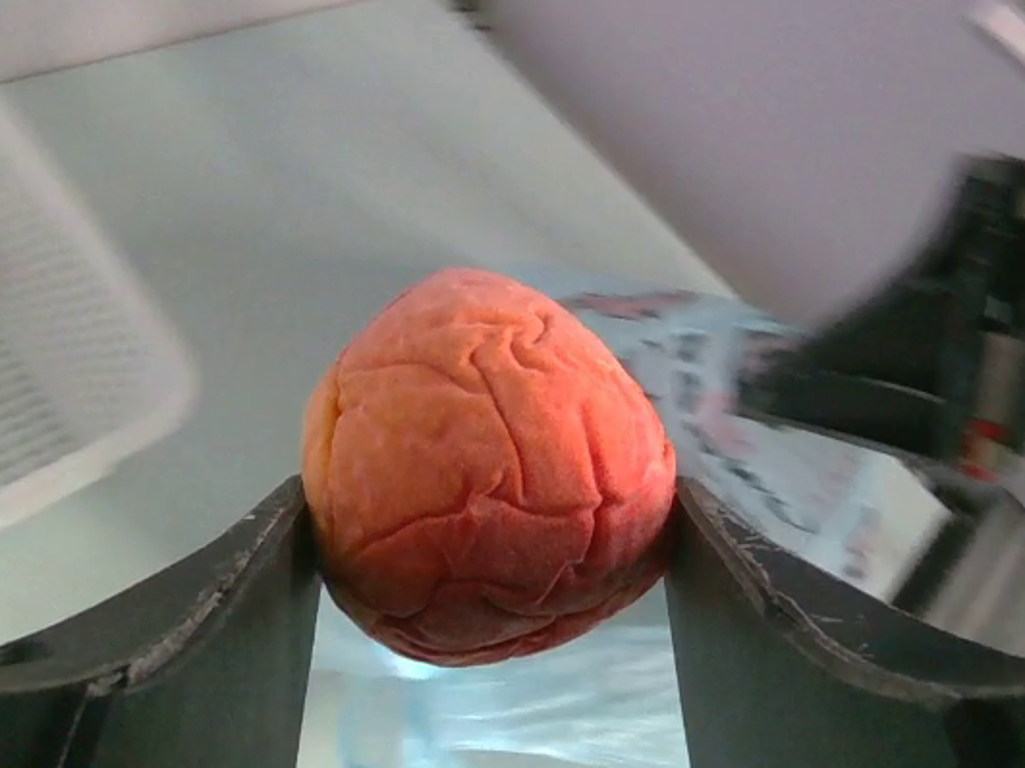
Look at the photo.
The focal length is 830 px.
The orange-peach round fruit at (485, 444) has a width of 5.4 centimeters.
